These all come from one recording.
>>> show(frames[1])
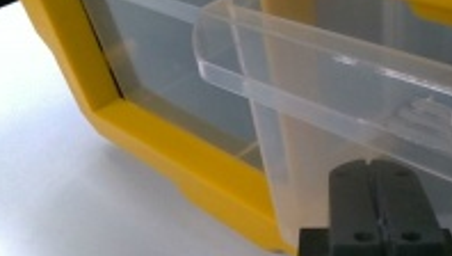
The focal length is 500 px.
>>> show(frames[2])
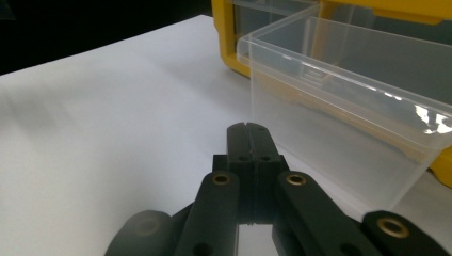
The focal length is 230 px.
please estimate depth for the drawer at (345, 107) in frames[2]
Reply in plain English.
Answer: The drawer at (345, 107) in frames[2] lies at roughly 11.2 cm from the camera.
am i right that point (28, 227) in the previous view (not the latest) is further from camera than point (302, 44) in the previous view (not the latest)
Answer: yes
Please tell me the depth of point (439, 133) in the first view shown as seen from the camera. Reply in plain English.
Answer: The estimated depth of point (439, 133) in the first view shown from the camera is 7.6 cm.
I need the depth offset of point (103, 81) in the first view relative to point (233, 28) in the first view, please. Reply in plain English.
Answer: The depth of point (103, 81) in the first view exceeds that of point (233, 28) in the first view by 14.8 cm.
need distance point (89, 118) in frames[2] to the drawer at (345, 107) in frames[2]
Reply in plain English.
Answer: The straight-line distance between point (89, 118) in frames[2] and the drawer at (345, 107) in frames[2] is 27.1 cm.
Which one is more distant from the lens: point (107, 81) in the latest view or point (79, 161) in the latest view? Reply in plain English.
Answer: Of point (107, 81) in the latest view and point (79, 161) in the latest view, the one with the larger depth is point (107, 81) in the latest view.
